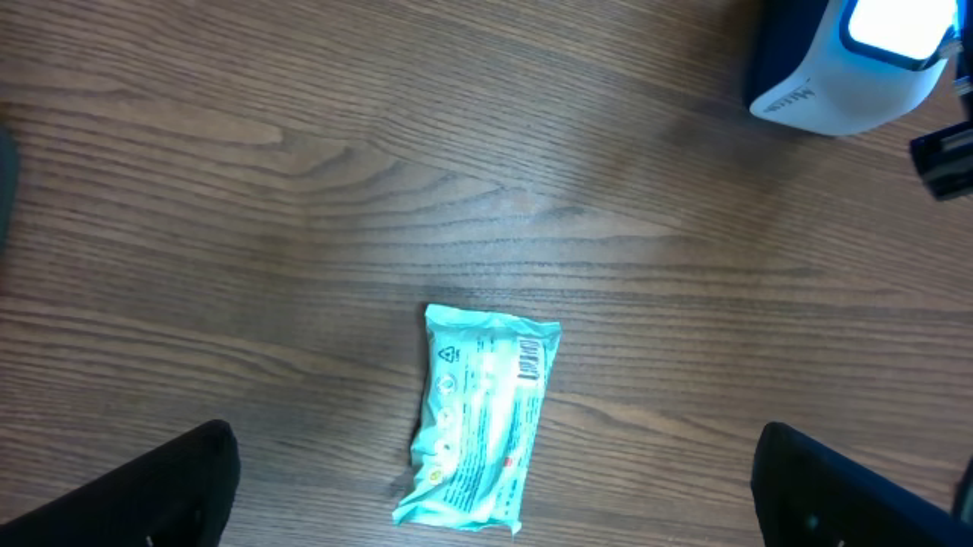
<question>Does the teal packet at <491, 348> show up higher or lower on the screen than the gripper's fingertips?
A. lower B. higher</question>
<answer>B. higher</answer>
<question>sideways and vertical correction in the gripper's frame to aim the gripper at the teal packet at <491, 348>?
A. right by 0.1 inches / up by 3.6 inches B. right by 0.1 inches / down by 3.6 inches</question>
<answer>B. right by 0.1 inches / down by 3.6 inches</answer>
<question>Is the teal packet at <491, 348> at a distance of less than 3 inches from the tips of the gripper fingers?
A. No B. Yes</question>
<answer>A. No</answer>
